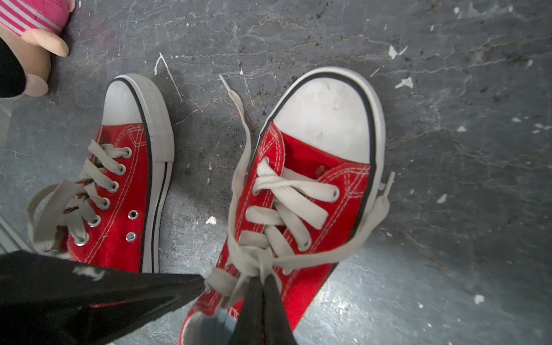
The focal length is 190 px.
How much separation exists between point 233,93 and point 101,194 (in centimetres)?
15.0

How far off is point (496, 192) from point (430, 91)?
74 millimetres

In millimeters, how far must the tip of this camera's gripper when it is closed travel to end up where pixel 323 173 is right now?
67

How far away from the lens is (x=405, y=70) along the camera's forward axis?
14.3 centimetres

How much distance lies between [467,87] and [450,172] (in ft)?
0.179

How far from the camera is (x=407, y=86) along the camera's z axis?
0.468 feet

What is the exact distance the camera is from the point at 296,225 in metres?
0.117

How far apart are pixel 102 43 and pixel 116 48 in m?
0.032

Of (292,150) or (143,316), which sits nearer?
(143,316)

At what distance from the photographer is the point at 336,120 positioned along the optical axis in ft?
0.417

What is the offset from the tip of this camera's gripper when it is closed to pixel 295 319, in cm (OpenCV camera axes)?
(1.7, 3.3, 2.3)

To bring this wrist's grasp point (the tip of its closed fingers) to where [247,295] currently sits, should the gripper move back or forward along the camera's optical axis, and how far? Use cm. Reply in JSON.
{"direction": "back", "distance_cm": 1.7}

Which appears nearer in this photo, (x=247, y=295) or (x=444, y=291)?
(x=247, y=295)

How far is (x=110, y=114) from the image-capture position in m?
0.191

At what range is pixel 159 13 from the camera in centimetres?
23.3

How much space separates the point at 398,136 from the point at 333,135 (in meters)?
0.058

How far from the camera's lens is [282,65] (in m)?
0.177

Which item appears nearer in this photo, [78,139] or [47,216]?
[47,216]

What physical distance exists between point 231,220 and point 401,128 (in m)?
0.138

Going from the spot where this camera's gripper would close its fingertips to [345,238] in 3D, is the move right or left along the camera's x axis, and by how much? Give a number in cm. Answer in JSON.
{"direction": "right", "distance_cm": 4.6}

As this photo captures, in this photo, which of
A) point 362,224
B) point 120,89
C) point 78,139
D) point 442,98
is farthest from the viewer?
point 78,139

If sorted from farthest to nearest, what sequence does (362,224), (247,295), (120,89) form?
(120,89)
(362,224)
(247,295)

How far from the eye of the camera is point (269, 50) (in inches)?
7.14

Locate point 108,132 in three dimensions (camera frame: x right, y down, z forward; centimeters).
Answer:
(-15.5, -3.7, 19.1)

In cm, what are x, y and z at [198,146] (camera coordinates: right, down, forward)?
(-7.3, -2.6, 20.7)

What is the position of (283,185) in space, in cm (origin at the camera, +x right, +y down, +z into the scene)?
(1.1, 0.8, 12.0)

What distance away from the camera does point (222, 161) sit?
0.196 m
